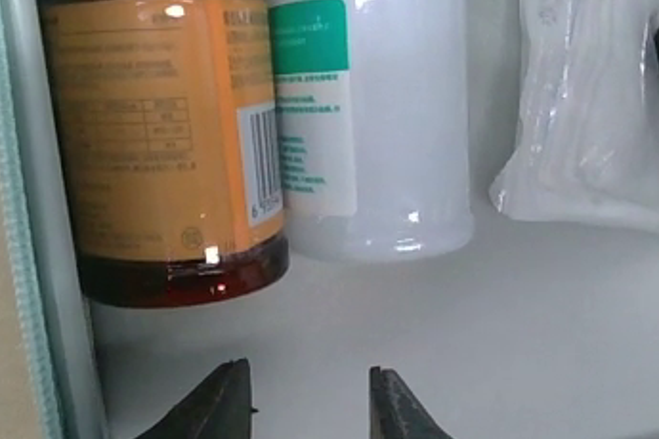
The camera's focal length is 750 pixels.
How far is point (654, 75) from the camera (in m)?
0.213
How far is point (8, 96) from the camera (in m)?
0.097
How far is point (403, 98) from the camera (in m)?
0.153
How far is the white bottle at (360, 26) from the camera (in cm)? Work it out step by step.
Real span ≈ 4.0 cm
Edges: (274, 28), (465, 25)
Span in pixels = sqrt((465 - 274)^2 + (28 - 25)^2) = 191 px
Distance from the camera = focal length * real span / span in pixels = 750 * 4.0 / 191 = 15.7 cm
